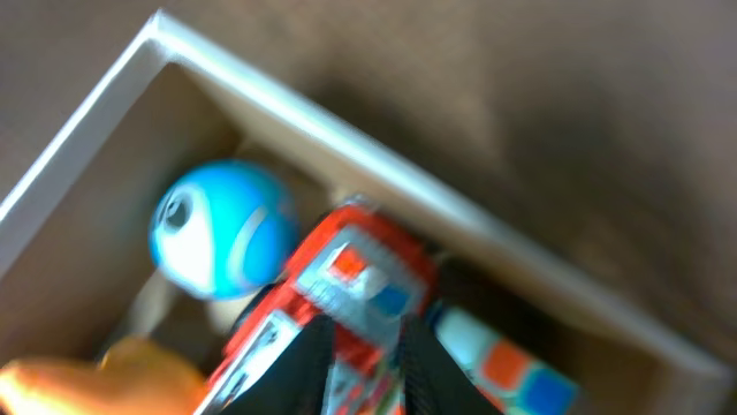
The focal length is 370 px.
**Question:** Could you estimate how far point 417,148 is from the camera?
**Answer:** about 0.21 m

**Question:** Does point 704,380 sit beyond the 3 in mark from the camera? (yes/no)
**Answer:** yes

